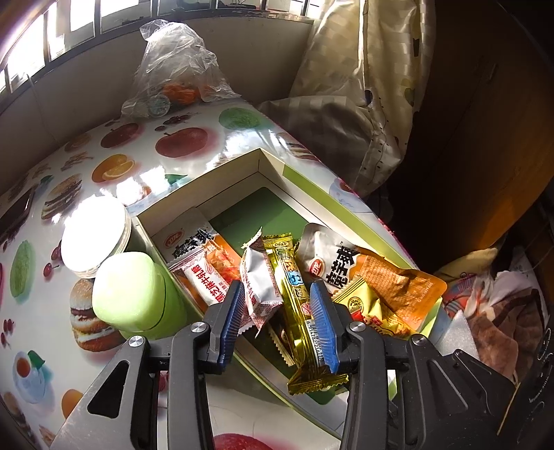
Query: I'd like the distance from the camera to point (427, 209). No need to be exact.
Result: ~68 centimeters
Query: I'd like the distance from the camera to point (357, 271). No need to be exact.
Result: ~15 centimeters
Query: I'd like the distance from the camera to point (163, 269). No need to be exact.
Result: ~13 centimeters
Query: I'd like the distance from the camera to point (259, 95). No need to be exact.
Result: ~54 centimeters
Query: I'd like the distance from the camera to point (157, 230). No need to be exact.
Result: ~18 centimeters
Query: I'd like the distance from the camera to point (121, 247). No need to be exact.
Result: ~12 centimeters
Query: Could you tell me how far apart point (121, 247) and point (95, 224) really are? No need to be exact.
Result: ~4 centimeters
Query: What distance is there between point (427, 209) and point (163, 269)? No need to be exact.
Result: ~88 centimeters
